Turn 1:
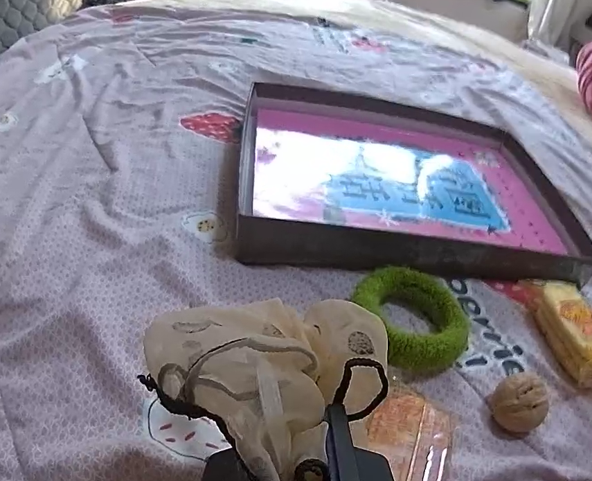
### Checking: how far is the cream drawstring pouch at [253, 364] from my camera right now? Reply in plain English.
I'd estimate 9.5 cm.

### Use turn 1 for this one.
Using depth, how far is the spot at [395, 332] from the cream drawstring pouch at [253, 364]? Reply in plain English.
Just about 13.1 cm.

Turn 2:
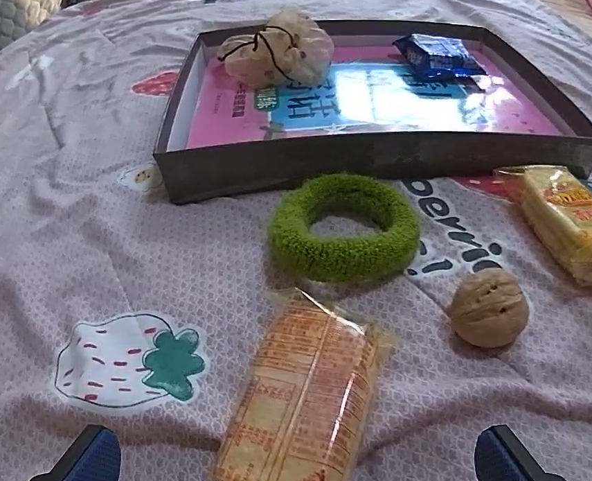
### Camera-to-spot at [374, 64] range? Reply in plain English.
About 37.4 cm.

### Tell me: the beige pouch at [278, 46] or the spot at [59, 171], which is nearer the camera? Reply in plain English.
The spot at [59, 171] is closer.

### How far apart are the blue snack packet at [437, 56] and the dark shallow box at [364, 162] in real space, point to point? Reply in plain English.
Roughly 17.2 cm in a straight line.

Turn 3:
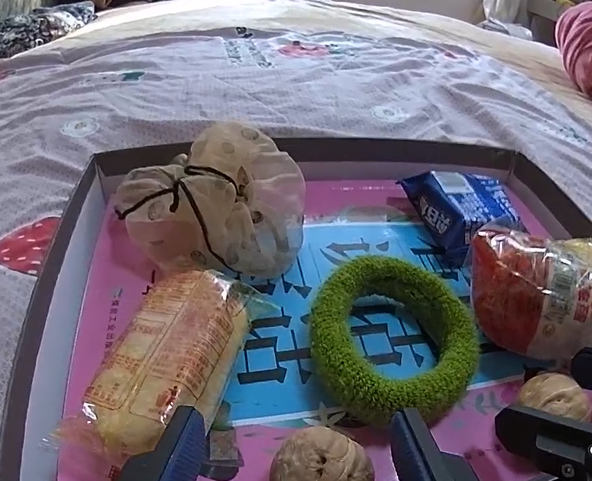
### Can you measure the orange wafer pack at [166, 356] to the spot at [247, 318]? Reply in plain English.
My estimate is 3.4 cm.

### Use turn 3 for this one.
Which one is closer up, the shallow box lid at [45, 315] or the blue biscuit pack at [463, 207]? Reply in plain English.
It looks like the shallow box lid is nearer.

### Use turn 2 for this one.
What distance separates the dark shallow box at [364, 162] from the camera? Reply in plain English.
Around 24.9 cm.

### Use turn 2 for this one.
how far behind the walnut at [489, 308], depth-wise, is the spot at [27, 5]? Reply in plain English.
61.0 cm, approximately.

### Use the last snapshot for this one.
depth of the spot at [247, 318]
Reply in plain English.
Roughly 15.7 cm from the viewpoint.

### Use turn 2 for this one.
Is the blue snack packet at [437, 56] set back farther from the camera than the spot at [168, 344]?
Yes

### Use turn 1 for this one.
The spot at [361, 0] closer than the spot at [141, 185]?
No

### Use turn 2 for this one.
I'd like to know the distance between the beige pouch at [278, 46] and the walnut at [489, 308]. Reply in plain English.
That's roughly 27.2 cm.

